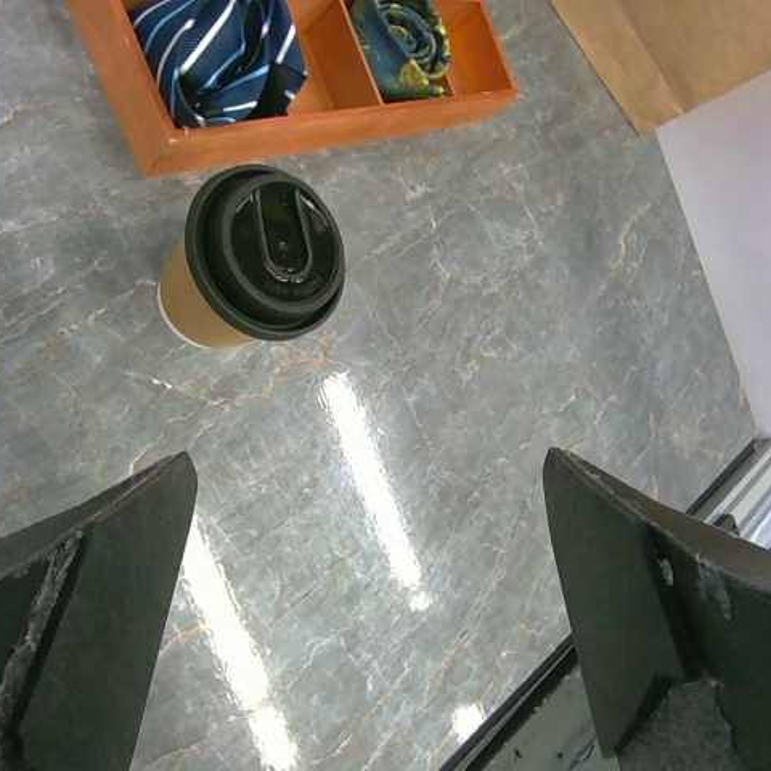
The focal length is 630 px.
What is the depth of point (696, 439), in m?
0.736
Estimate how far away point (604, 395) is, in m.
0.639
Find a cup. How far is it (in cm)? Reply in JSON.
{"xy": [256, 272], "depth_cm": 30.3}
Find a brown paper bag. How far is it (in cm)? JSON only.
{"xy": [665, 57], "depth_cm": 69.8}
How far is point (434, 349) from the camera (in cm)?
50.8
